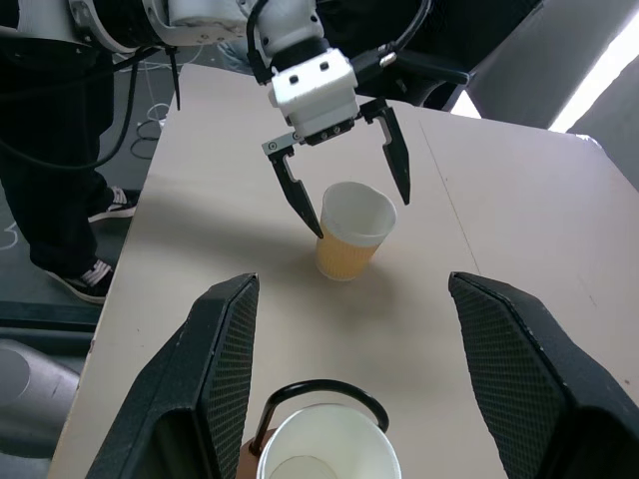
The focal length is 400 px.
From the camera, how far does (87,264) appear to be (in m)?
1.048

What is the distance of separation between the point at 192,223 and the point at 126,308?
0.114 meters

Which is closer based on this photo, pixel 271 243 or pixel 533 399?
pixel 533 399

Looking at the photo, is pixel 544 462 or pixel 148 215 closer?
pixel 544 462

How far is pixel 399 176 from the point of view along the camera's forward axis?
1.057ft

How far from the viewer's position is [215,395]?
2.51 inches

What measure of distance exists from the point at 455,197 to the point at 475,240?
8.2 centimetres

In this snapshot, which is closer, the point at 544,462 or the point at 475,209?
the point at 544,462

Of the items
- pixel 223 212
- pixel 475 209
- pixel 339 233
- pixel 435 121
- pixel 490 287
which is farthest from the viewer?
pixel 435 121

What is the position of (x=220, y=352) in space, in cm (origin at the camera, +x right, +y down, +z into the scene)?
(-1.6, 1.9, 6.8)

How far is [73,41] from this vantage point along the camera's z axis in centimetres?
28.6

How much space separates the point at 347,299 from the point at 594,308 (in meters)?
0.304

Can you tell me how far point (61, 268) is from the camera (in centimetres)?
101.5

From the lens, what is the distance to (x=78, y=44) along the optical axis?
0.947ft

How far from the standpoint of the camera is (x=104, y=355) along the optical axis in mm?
311

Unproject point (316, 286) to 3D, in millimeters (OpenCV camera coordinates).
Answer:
(2, 48, 398)

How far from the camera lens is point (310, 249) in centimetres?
42.6

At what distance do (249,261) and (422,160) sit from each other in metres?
0.332

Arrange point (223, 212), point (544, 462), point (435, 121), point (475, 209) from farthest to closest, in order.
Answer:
1. point (435, 121)
2. point (475, 209)
3. point (223, 212)
4. point (544, 462)

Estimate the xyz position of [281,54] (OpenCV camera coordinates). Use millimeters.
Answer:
(-23, -129, 273)

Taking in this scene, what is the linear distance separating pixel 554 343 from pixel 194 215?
15.69 inches

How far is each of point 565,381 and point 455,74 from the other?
1017mm

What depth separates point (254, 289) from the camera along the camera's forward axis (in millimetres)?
97
